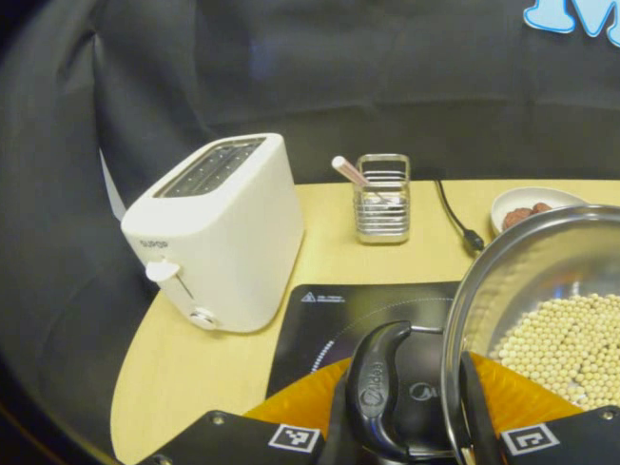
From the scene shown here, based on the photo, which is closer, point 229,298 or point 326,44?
point 229,298

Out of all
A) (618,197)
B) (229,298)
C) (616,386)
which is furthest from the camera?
(618,197)

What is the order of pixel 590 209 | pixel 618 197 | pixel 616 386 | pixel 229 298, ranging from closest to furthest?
pixel 616 386
pixel 590 209
pixel 229 298
pixel 618 197

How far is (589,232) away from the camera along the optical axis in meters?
0.16

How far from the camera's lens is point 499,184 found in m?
0.53

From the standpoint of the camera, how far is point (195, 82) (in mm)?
544

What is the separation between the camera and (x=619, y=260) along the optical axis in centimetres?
15.6

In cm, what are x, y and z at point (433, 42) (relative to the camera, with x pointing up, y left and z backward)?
(40.3, -19.5, -42.7)

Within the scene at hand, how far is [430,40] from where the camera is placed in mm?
425

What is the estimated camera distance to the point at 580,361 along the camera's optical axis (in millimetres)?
136

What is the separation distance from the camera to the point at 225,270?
0.927 ft

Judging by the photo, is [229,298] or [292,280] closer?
[229,298]

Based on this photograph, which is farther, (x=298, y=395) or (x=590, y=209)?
(x=590, y=209)

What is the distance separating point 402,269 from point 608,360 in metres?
0.30

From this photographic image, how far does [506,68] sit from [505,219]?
356 millimetres

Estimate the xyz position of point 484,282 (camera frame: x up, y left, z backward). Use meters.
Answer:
(-0.036, -0.100, -0.155)

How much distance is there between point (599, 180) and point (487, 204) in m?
0.40

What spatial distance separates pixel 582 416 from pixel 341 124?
0.61 meters

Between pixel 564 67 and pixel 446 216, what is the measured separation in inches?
18.29

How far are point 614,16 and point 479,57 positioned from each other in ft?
1.28

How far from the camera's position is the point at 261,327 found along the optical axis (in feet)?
1.17

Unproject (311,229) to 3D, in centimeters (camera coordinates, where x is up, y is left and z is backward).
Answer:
(0.5, -0.2, -52.4)

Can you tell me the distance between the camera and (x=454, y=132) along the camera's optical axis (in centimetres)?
54.3
